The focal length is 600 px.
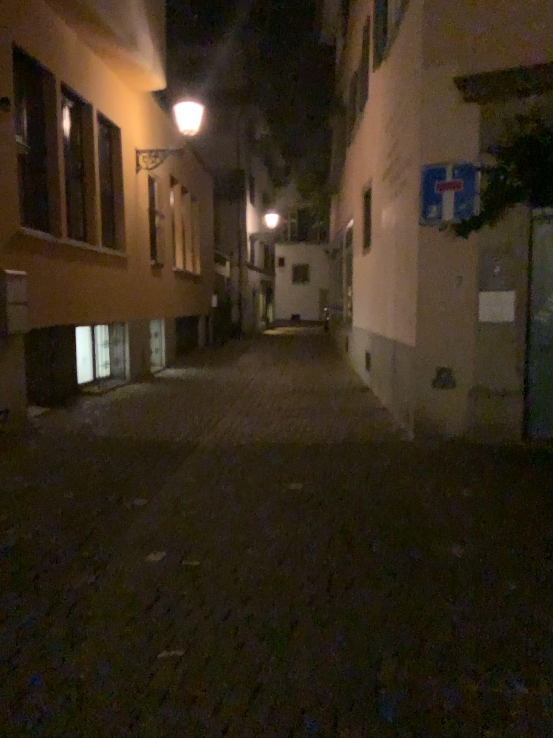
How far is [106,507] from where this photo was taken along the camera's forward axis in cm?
412

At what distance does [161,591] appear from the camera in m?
3.00

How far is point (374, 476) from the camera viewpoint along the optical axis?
15.4ft

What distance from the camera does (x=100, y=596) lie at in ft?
9.66

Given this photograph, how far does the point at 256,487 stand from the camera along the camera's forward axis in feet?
14.8

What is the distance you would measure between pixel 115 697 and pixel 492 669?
4.73 feet

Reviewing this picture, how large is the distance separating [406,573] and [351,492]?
123 cm

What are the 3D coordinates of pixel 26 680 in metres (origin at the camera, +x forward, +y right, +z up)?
(2.32, -0.96, -1.22)

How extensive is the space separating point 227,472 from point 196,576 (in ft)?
5.83

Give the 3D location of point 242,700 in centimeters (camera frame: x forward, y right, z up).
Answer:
(220, -12, -123)

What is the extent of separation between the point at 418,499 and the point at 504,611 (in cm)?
144

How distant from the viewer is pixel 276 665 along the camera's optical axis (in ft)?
7.87

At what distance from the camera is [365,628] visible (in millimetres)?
2646

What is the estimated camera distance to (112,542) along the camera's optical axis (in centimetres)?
357

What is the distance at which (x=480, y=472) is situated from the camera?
4.64m

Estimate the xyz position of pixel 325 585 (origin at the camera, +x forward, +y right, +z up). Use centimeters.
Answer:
(303, 25, -112)
